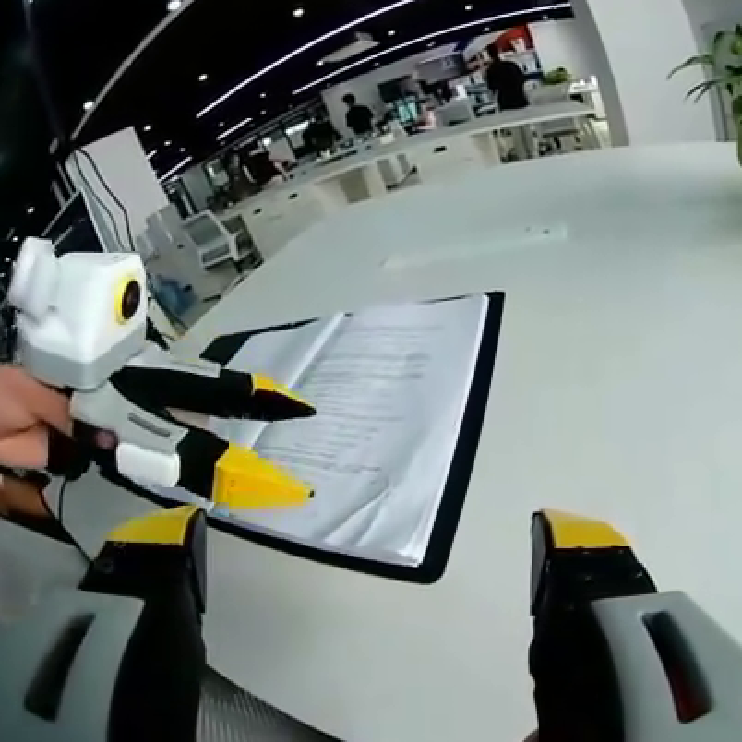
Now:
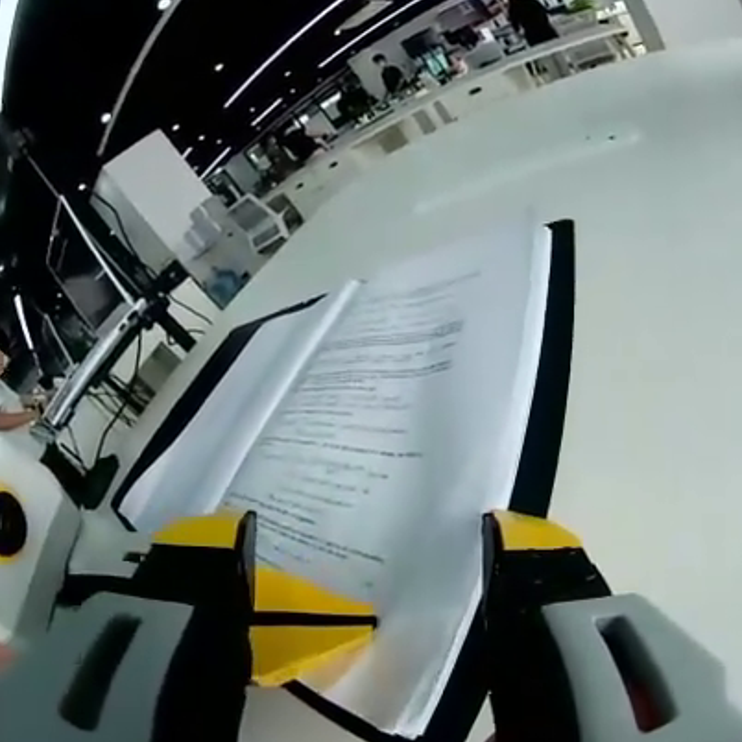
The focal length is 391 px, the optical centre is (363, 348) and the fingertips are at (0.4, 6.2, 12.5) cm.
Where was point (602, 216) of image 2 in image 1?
[531, 295]
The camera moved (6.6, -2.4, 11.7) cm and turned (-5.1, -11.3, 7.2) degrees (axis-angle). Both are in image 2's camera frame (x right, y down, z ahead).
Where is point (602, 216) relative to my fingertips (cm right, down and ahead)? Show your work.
In image 1: (531, 295)
Lens distortion: too large to triangulate
Depth by eye: about 22.6 cm
Right of the camera: about 16.8 cm
Down from the camera: about -9.3 cm
From the fingertips = (right, down, depth) - fingertips = (16.8, -9.3, 22.6) - (0.4, 6.2, 12.5) = (16.4, -15.5, 10.1) cm
Is that point where the fingertips would close? no
